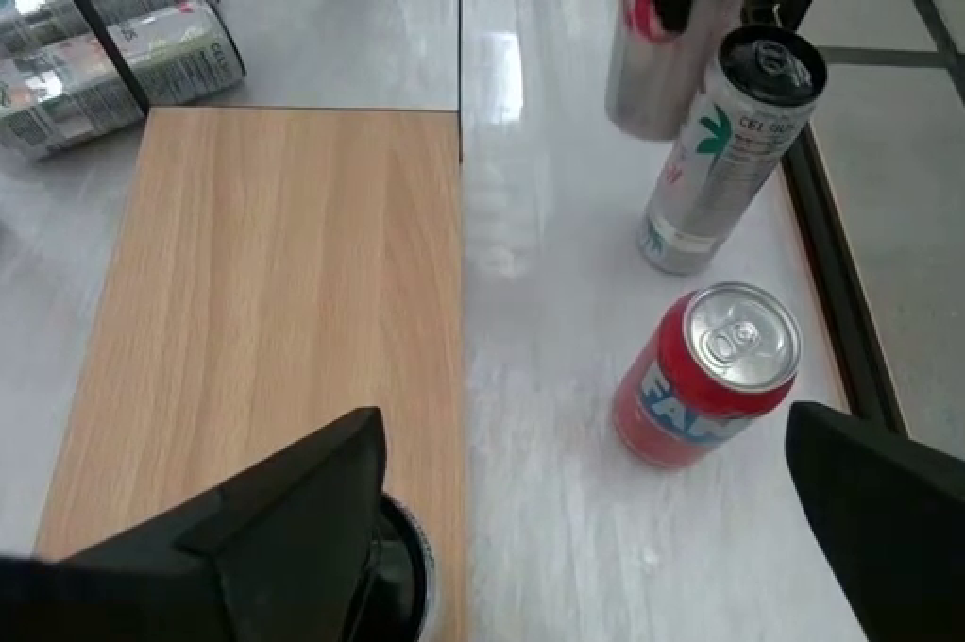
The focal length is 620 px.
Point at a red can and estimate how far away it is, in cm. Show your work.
Location: (711, 374)
Endpoints: (663, 315), (741, 427)
Size in the image = sqrt((741 - 663)^2 + (427 - 315)^2) = 136 px
Actual size ≈ 6.1 cm
Depth = focal length * actual size / size in the image = 620 * 6.1 / 136 = 27.8 cm
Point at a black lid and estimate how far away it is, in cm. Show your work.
Location: (775, 67)
Endpoints: (720, 47), (823, 82)
Size in the image = sqrt((823 - 720)^2 + (82 - 47)^2) = 109 px
Actual size ≈ 5.3 cm
Depth = focal length * actual size / size in the image = 620 * 5.3 / 109 = 30.1 cm
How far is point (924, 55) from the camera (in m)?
1.870
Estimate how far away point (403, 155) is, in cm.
39.0
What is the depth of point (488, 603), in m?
0.327
